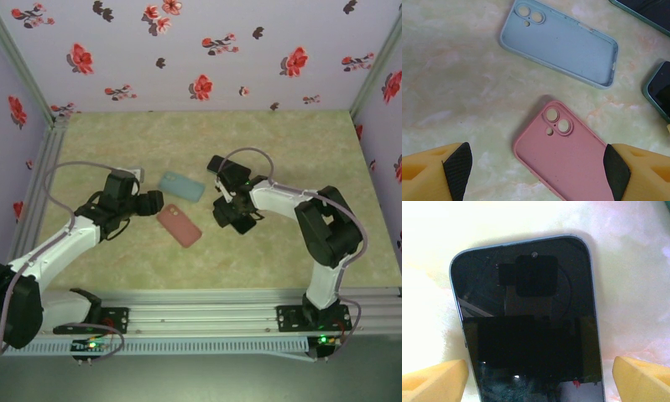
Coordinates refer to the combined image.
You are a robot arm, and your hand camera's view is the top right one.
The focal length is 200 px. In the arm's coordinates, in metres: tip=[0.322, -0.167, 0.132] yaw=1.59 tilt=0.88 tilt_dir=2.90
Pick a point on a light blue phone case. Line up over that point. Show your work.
Light blue phone case: pixel (561, 42)
Where the gripper would land: (502, 143)
Error right in the picture ≈ 0.063 m
Error up in the picture ≈ 0.122 m
Picture right, in the arm's axes = (cos(yaw), sin(yaw)) = (cos(1.59), sin(1.59)) = (-0.019, 1.000)
Picture up, in the arm's axes = (-sin(yaw), cos(yaw)) = (-1.000, -0.019)
Move = error right · picture right + error up · picture up = 0.063 · (-0.019, 1.000) + 0.122 · (-1.000, -0.019) = (-0.123, 0.061) m
Goal = tip + move = (0.322, -0.167) + (-0.123, 0.061) = (0.199, -0.106) m
Length of the move = √((-0.123)² + 0.061²) = 0.137 m
Lined up already (within 0.02 m)? 0.137 ≥ 0.02, so no
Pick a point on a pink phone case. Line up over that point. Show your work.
Pink phone case: pixel (566, 155)
Where the gripper would land: (502, 143)
Error right in the picture ≈ 0.069 m
Error up in the picture ≈ -0.011 m
Picture right, in the arm's axes = (cos(yaw), sin(yaw)) = (cos(1.59), sin(1.59)) = (-0.019, 1.000)
Picture up, in the arm's axes = (-sin(yaw), cos(yaw)) = (-1.000, -0.019)
Move = error right · picture right + error up · picture up = 0.069 · (-0.019, 1.000) + (-0.011) · (-1.000, -0.019) = (0.010, 0.069) m
Goal = tip + move = (0.322, -0.167) + (0.010, 0.069) = (0.332, -0.098) m
Length of the move = √(0.010² + 0.069²) = 0.070 m
Lined up already (within 0.02 m)? 0.070 ≥ 0.02, so no
